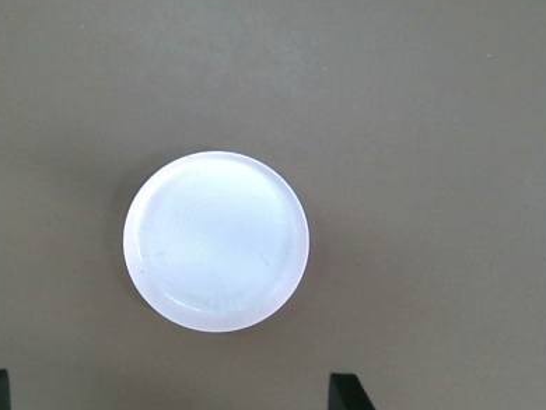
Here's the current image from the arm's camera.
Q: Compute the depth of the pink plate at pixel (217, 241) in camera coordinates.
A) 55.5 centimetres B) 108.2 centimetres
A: A)
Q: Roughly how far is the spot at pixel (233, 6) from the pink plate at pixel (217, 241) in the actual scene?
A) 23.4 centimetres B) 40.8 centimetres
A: A)
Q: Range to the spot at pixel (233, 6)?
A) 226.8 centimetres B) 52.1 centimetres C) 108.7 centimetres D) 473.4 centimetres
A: B)
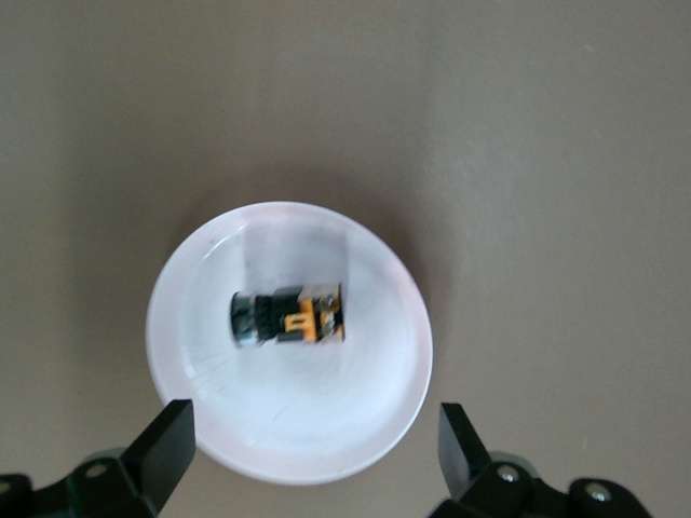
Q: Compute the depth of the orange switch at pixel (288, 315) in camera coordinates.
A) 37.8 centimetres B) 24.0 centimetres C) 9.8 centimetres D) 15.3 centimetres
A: B)
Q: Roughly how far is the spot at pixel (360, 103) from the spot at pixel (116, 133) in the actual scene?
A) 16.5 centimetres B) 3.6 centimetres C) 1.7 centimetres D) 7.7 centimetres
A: A)
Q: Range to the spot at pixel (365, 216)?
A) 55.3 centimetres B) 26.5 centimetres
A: B)
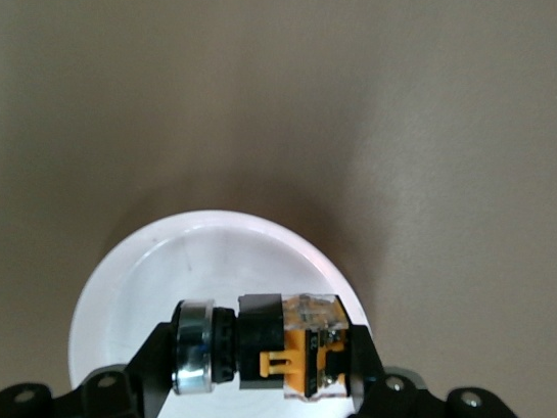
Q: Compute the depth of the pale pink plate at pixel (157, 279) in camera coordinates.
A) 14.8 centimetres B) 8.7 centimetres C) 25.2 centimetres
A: C)
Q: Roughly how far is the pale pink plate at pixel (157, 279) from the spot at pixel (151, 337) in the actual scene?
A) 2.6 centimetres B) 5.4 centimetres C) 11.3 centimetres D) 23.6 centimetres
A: C)
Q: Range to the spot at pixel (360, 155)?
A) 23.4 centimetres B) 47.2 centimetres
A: A)
